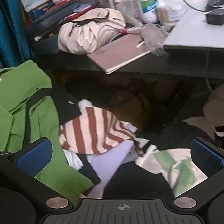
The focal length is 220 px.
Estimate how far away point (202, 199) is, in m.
0.057
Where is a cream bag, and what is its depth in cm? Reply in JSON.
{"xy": [90, 30], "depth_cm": 69.7}
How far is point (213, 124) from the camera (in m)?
0.851
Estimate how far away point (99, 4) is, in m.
0.894
